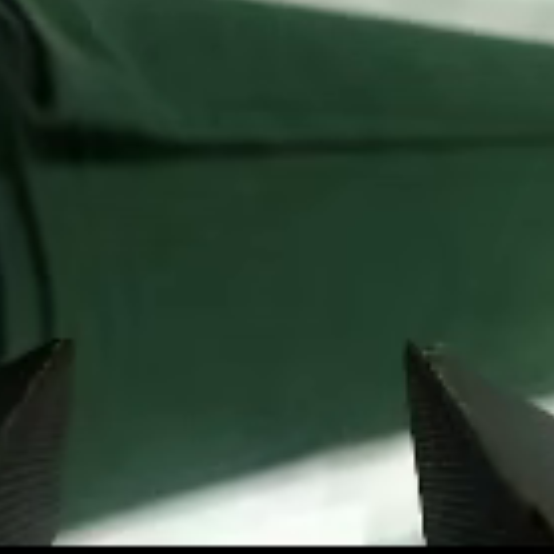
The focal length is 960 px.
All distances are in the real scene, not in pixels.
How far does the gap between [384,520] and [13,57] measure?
215 mm

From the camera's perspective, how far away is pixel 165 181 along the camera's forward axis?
254 mm

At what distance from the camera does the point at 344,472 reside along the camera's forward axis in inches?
13.08

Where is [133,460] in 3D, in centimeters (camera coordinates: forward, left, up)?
(27.1, 4.0, -5.1)

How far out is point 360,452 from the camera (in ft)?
1.102

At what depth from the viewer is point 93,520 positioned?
0.269 m

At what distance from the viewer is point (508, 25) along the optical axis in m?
0.336

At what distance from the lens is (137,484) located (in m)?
0.274

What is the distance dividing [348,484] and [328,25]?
0.156 m

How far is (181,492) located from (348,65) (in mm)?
137

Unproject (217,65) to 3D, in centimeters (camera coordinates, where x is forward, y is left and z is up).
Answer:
(25.6, 1.6, 5.7)

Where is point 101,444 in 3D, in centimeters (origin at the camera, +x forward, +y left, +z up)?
(26.3, 4.8, -4.6)

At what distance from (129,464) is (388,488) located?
116 mm

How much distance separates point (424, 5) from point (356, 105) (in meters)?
0.046

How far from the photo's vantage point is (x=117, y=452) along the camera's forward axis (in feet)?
0.875

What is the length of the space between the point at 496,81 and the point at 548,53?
0.033 metres

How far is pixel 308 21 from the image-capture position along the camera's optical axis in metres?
0.274

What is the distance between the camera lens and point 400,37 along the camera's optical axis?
0.979ft
